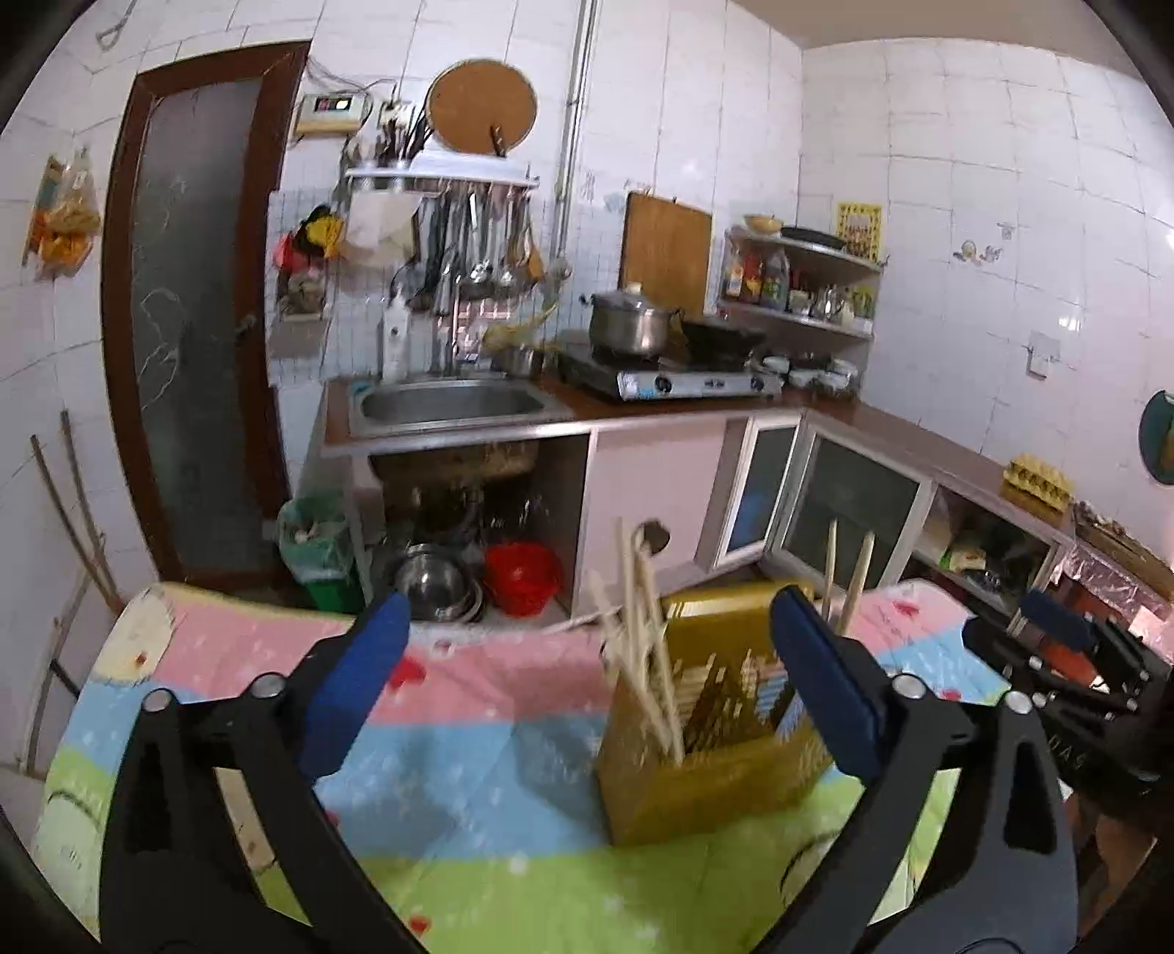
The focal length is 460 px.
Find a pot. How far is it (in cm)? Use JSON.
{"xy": [625, 323], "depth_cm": 124.1}
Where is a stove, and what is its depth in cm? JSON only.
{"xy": [625, 379], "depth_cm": 116.7}
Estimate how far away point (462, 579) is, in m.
1.206
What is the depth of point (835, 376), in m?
1.701
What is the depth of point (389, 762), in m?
0.257
